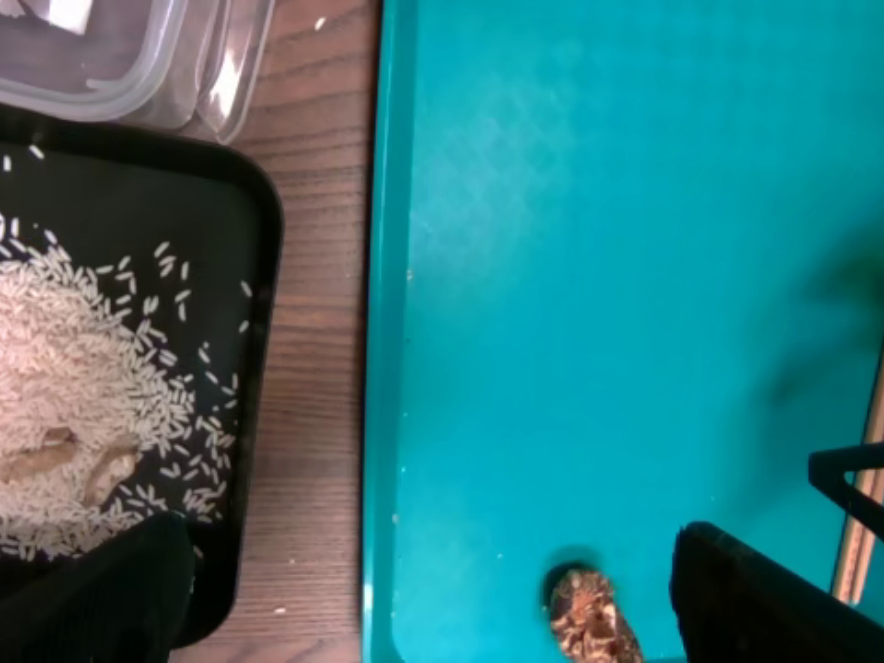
the black tray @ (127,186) horizontal offset from tool tip: Left: 0.116 m
jaw tips to the black tray forward along the gripper's axis: 0.157 m
